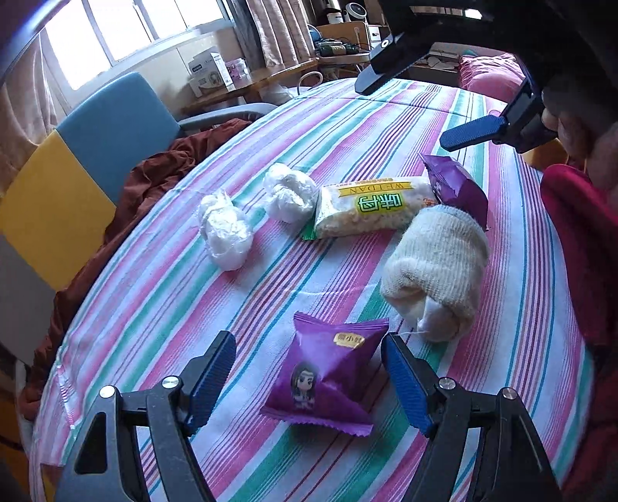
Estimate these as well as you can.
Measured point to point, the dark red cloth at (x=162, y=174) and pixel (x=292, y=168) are 37.4 centimeters apart.
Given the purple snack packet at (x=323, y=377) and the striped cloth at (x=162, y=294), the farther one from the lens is the striped cloth.
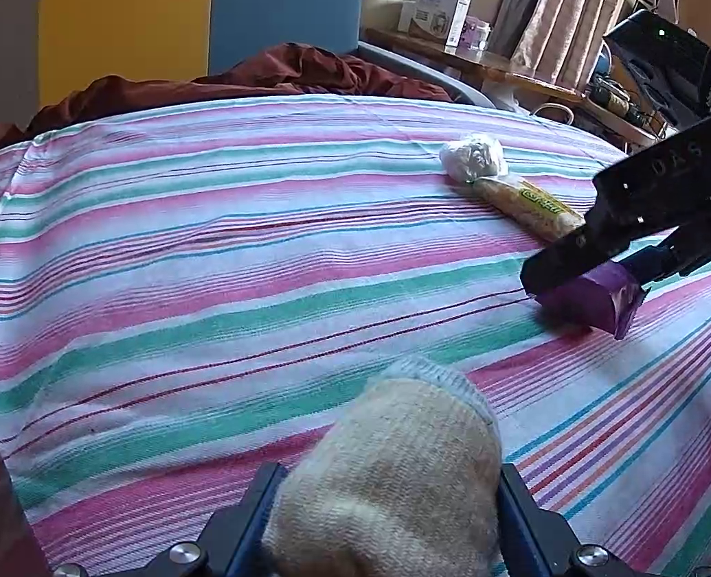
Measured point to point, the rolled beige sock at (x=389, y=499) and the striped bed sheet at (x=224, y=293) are 13.0 centimeters apart.
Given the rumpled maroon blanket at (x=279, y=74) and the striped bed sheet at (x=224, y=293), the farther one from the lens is the rumpled maroon blanket.
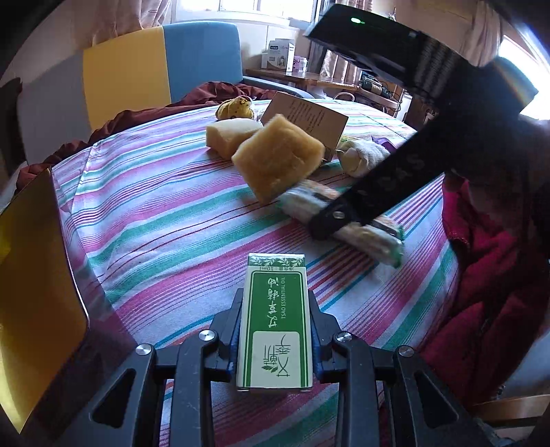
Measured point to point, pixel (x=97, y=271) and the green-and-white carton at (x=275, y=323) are 15.3 centimeters apart.
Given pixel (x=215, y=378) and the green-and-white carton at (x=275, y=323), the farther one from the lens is the green-and-white carton at (x=275, y=323).
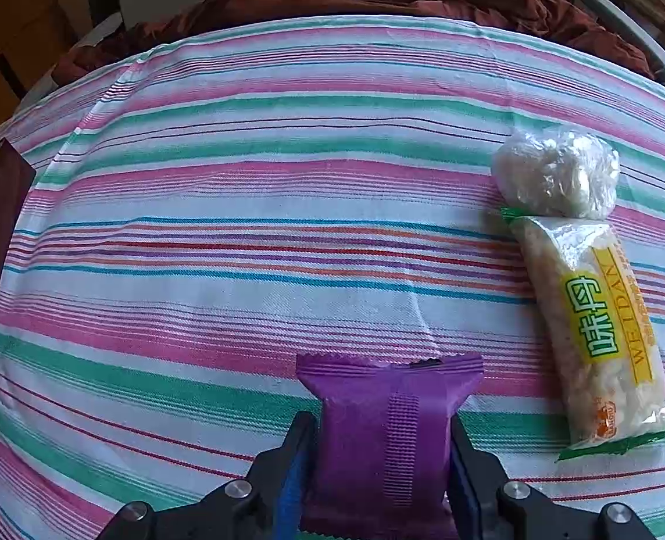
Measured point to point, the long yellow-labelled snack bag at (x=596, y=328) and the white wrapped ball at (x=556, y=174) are 7.0 centimeters apart.
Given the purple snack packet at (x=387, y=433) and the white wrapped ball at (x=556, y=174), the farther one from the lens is the white wrapped ball.
